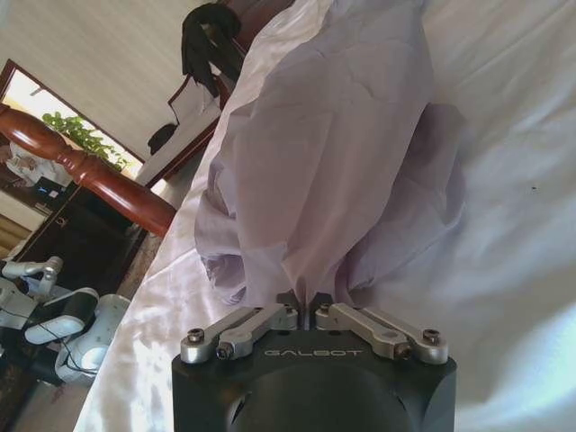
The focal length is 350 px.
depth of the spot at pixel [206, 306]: 439 millimeters
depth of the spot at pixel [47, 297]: 2328 millimeters
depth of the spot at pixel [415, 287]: 262 millimeters
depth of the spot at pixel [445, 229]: 263 millimeters
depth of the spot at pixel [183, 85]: 3816 millimeters
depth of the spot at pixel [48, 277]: 2355 millimeters
